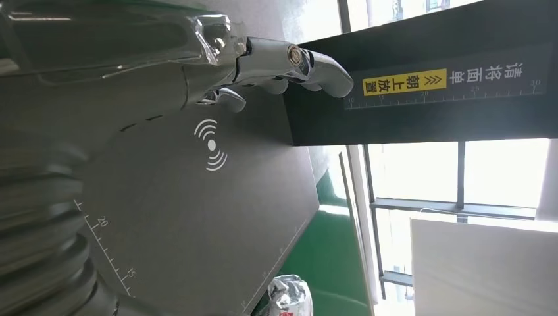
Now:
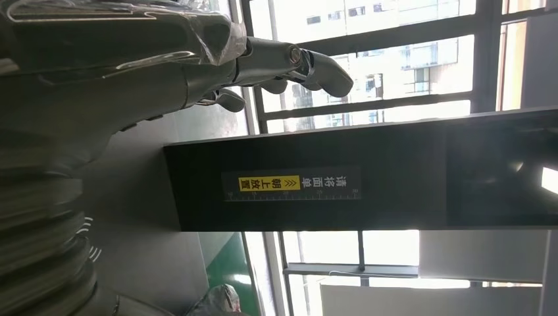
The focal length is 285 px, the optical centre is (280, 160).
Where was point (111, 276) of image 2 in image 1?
[238, 182]
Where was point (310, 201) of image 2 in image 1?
[459, 103]
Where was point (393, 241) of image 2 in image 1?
[503, 178]
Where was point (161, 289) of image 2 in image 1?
[279, 202]
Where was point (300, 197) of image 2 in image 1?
[445, 98]
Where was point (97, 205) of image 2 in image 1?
[219, 109]
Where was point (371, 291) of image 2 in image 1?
[473, 229]
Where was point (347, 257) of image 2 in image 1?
[443, 193]
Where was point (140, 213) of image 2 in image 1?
[256, 123]
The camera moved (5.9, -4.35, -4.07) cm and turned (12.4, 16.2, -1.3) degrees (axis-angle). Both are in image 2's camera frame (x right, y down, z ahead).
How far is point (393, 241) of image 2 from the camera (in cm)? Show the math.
In image 1: (503, 178)
Lens distortion: small
With the camera's turn undone = (503, 178) rotated by (-12.4, -16.2, 1.3) degrees = (398, 238)
Shift in x = 398 - 393 = 5 px, too small to triangulate
Estimated depth: about 300.6 cm
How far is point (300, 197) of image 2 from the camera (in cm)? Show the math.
In image 1: (445, 98)
Lens distortion: small
With the camera's turn undone = (445, 98) rotated by (-12.4, -16.2, 1.3) degrees = (349, 167)
Shift in x = 349 - 300 = 49 px
Pixels from centre = 349 - 280 = 69 px
Depth = (focal length * move right - pixels from centre * move ahead) / shift = (285 * 5.9 - 69 * (-4.07)) / 49 = (1681.5 - (-280.83)) / 49 = 1962.33 / 49 = 40.0 cm
